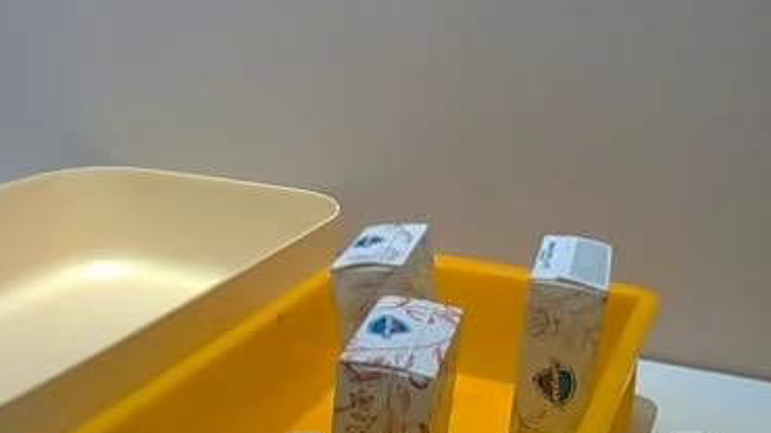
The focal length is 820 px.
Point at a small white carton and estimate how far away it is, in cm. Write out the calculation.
Pixel: (571, 275)
Opposite edges: (521, 346), (593, 358)
Span in pixels = √((593 - 521)² + (358 - 346)²) = 73 px
Actual span ≈ 3.2 cm
Distance = focal length · actual span / span in pixels = 820 · 3.2 / 73 = 35.9 cm
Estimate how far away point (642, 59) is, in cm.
45.6
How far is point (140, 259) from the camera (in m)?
0.62
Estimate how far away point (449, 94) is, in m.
0.51
